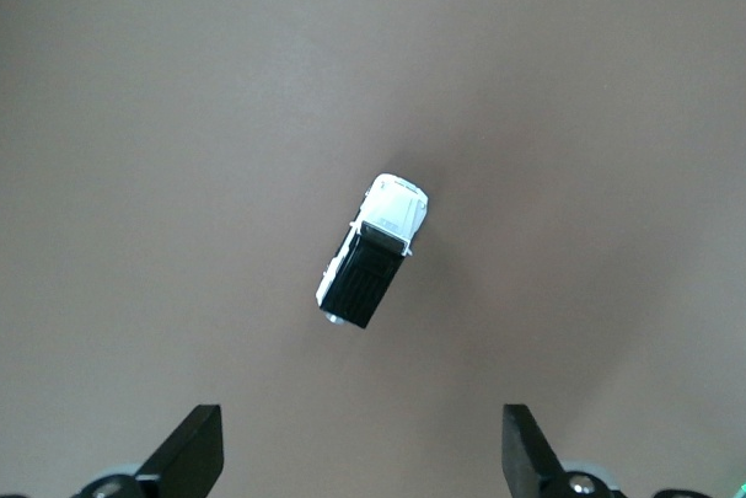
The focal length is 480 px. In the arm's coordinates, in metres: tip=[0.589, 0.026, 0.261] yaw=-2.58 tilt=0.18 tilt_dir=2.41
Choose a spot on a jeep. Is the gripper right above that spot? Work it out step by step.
Jeep: pixel (371, 256)
Going straight down, the gripper lands at: (366, 239)
Offset right in the image ≈ 0.004 m
Offset up in the image ≈ -0.014 m
Image right, in the arm's axes = (cos(yaw), sin(yaw)) = (cos(-2.58), sin(-2.58)) = (-0.846, -0.533)
Image up, in the arm's axes = (-sin(yaw), cos(yaw)) = (0.533, -0.846)
Move = offset right × image right + offset up × image up = 0.004 × (-0.846, -0.533) + (-0.014) × (0.533, -0.846) = (-0.011, 0.010) m
Target = tip + move = (0.589, 0.026) + (-0.011, 0.010) = (0.578, 0.036) m
Distance to move = √((-0.011)² + 0.010²) = 0.015 m
Lined up (within 0.02 m)? 0.015 < 0.02, so yes
